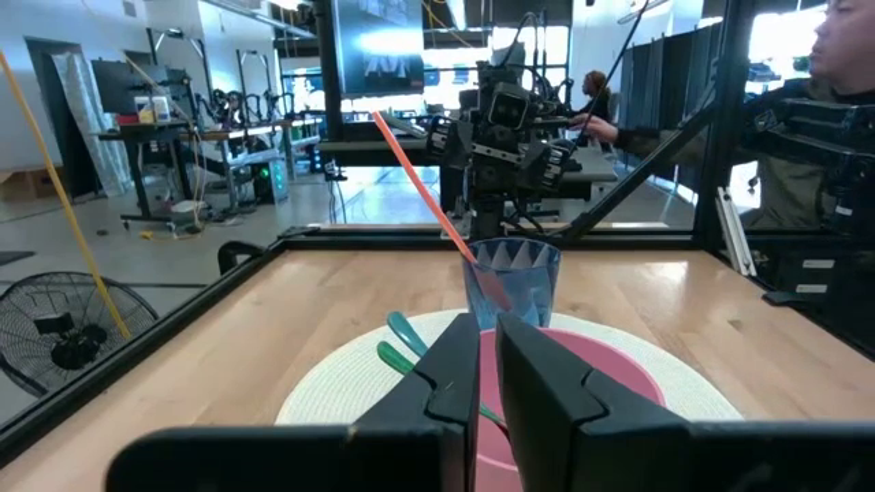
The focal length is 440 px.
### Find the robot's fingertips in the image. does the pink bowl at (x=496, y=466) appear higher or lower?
lower

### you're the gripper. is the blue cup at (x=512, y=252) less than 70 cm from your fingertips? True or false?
true

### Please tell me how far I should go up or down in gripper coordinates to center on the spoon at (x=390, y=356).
down by 10.2 cm

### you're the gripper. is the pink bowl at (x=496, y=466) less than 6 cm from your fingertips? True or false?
false

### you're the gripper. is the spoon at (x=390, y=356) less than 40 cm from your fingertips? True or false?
true

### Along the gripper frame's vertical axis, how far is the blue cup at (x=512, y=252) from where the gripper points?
down by 9.3 cm

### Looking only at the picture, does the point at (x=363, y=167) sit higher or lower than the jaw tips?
higher

